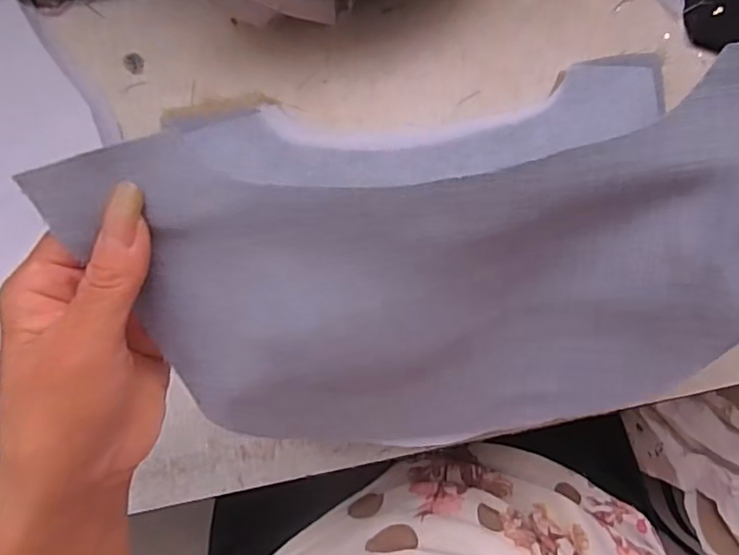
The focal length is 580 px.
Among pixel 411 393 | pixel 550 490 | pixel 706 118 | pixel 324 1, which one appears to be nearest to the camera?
pixel 706 118

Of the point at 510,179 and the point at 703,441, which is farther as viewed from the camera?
the point at 703,441

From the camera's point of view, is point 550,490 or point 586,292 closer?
point 586,292

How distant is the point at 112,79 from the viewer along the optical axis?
15.44 inches

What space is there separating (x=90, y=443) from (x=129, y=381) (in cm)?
2.4

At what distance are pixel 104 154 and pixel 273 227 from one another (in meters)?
0.063

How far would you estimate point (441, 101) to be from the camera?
37.9 cm

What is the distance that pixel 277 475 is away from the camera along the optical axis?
367 millimetres

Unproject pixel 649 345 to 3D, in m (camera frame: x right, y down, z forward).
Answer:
(0.129, 0.031, 0.251)

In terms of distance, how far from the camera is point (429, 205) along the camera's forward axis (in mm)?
223

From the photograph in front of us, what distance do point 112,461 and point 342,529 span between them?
0.228m

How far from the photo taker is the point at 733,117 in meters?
0.197

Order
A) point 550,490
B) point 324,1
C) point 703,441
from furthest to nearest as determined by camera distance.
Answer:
point 703,441 → point 550,490 → point 324,1

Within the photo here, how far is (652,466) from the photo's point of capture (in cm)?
58.2

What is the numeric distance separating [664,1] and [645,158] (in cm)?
24.6

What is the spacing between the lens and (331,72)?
386 mm

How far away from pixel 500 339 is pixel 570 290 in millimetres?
43

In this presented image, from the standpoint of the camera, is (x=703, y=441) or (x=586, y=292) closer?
(x=586, y=292)

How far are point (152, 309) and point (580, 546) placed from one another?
1.056 ft

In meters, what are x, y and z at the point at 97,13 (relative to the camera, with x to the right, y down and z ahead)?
(-0.167, -0.167, 0.399)

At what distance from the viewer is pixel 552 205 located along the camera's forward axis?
0.222 metres

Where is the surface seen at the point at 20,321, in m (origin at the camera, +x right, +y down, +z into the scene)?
(-0.122, 0.015, 0.234)

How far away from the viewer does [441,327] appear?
0.264 meters
